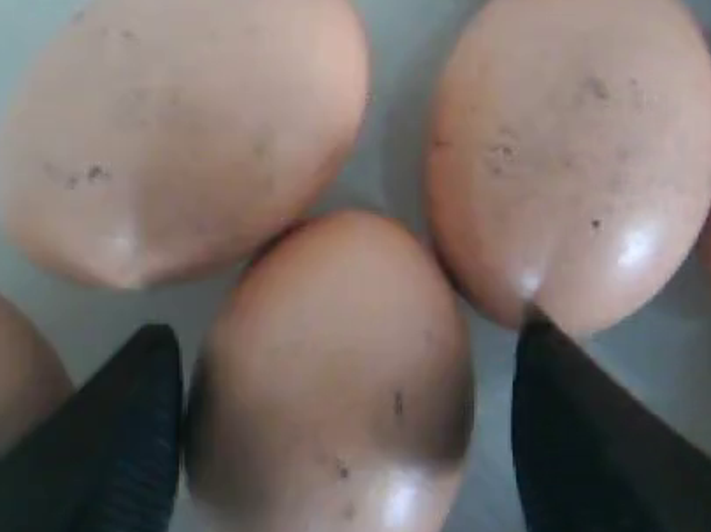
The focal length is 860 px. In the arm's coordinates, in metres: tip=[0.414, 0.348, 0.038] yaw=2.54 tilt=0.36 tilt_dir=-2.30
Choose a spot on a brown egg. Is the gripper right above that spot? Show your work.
Brown egg: pixel (186, 118)
Where the gripper would land: (358, 384)
Offset right in the picture ≈ -0.024 m
Offset up in the picture ≈ 0.036 m
Picture right, in the arm's axes = (cos(yaw), sin(yaw)) = (cos(2.54), sin(2.54)) = (-0.824, 0.566)
Picture up, in the arm's axes = (-sin(yaw), cos(yaw)) = (-0.566, -0.824)
Move = offset right × picture right + offset up × picture up = -0.024 × (-0.824, 0.566) + 0.036 × (-0.566, -0.824) = (-0.001, -0.043) m
New position = tip + move = (0.414, 0.348) + (-0.001, -0.043) = (0.413, 0.305) m
Length of the move = √((-0.001)² + (-0.043)²) = 0.043 m
Lined up (within 0.02 m)? 0.043 ≥ 0.02, so no
